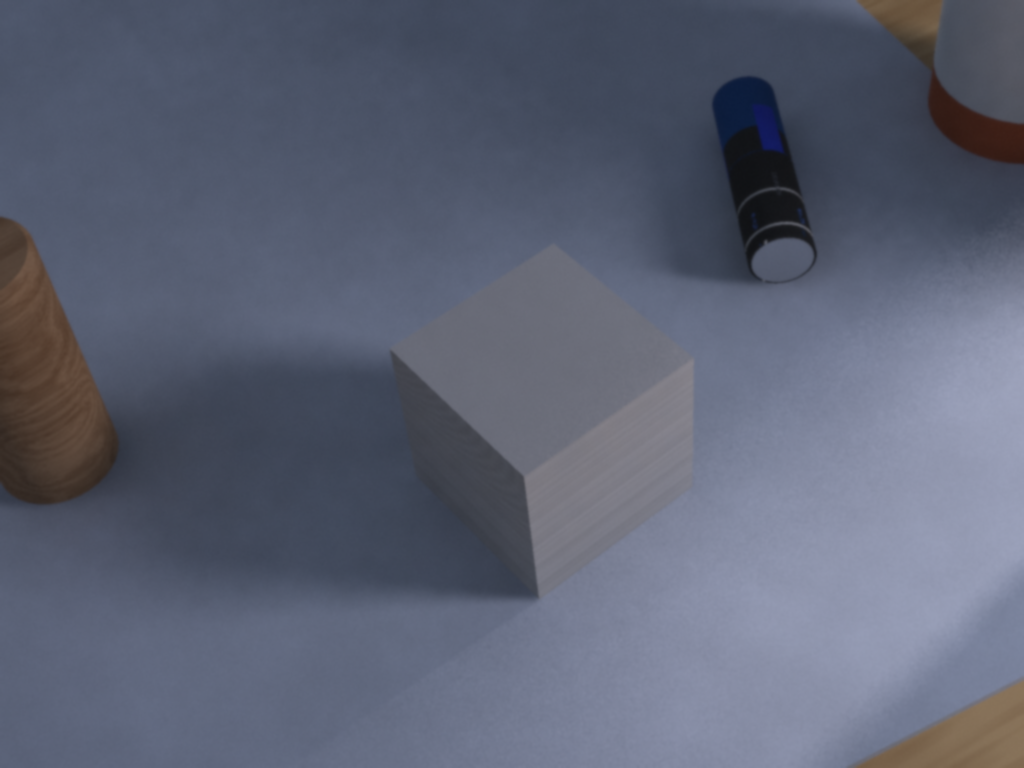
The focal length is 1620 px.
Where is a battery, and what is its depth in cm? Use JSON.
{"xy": [763, 181], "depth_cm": 43.5}
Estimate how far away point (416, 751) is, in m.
0.356
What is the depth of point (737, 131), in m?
0.451
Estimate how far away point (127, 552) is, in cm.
39.6
